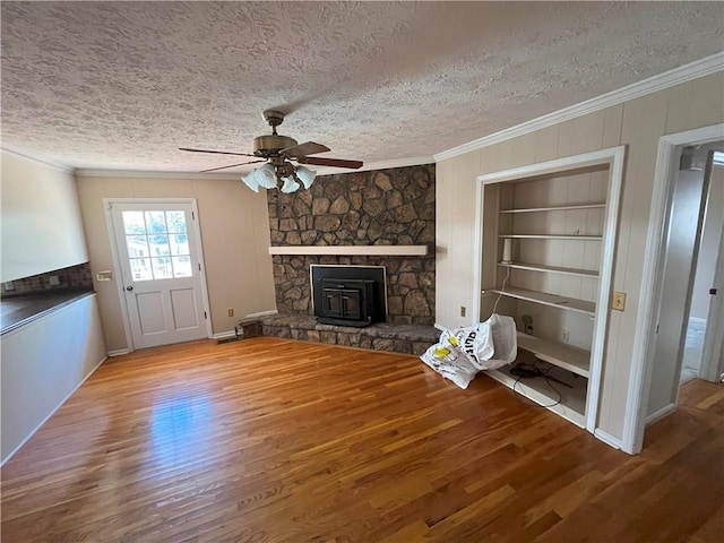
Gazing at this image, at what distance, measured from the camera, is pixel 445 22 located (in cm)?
119

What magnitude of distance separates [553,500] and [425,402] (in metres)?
1.14

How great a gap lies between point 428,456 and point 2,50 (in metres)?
3.07

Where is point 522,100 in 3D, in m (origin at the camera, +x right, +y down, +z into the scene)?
(1.06, -1.13, 2.01)

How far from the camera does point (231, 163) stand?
3555mm

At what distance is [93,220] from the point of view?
381 cm

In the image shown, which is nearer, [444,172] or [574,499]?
[574,499]

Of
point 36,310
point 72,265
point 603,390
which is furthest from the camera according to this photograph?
point 72,265

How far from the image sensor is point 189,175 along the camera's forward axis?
4145 mm

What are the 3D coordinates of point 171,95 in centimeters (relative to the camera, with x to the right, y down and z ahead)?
(-111, -102, 177)

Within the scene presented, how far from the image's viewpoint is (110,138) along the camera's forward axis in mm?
2533

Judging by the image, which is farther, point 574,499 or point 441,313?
point 441,313

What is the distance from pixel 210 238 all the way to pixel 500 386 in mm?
4121

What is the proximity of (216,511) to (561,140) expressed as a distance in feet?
11.0

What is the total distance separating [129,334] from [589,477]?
5092mm

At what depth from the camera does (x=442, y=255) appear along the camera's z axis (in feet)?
12.3

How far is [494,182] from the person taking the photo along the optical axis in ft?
9.82

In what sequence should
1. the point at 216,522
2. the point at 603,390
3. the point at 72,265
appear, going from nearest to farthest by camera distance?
the point at 216,522 < the point at 603,390 < the point at 72,265

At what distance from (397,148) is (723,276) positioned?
315 cm

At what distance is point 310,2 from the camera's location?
3.46ft

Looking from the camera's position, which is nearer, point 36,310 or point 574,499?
point 574,499

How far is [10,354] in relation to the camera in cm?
230

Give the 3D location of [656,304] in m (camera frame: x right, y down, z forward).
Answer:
(1.82, 0.21, 1.88)
